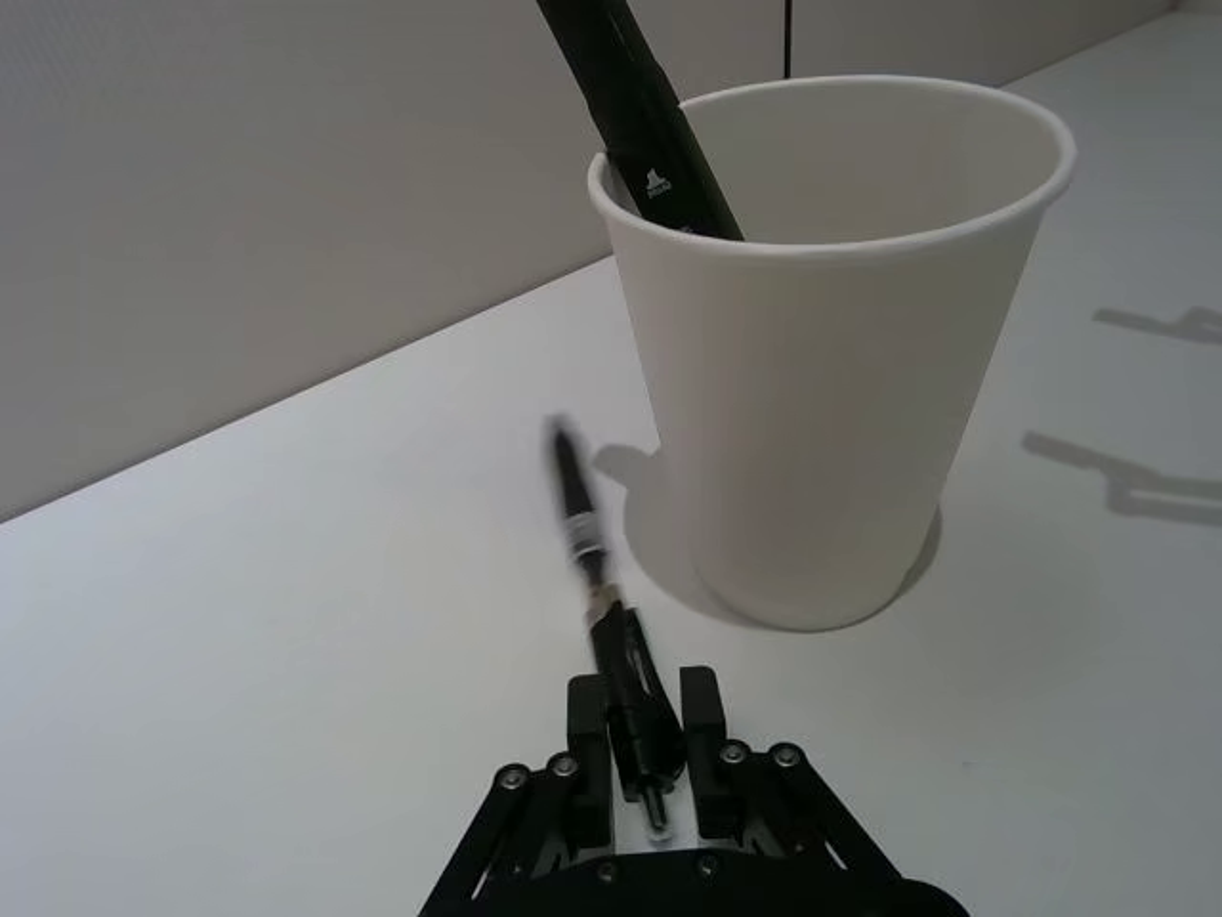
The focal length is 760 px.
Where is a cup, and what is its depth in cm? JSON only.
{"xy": [842, 383], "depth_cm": 13.0}
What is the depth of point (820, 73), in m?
0.397
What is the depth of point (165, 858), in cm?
17.0
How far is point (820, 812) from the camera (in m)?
0.138
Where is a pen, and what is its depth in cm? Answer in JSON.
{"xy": [583, 545], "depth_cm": 22.8}
